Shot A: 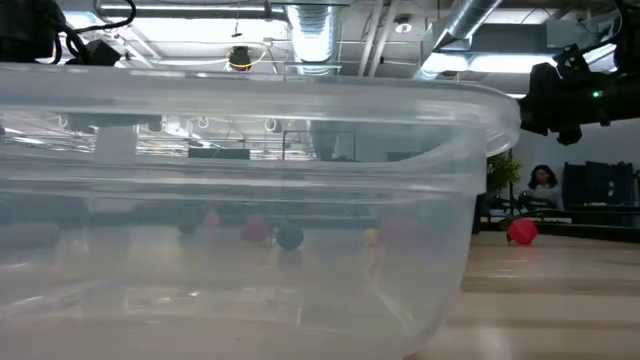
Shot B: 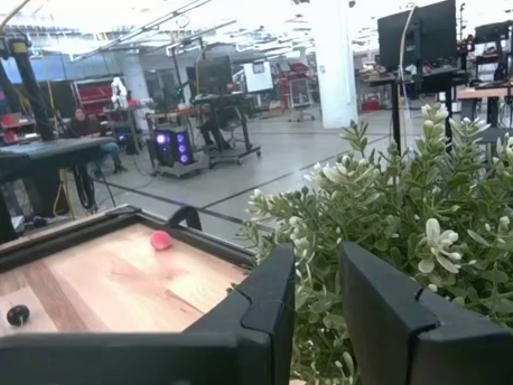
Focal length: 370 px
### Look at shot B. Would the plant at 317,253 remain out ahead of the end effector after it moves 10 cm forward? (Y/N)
N

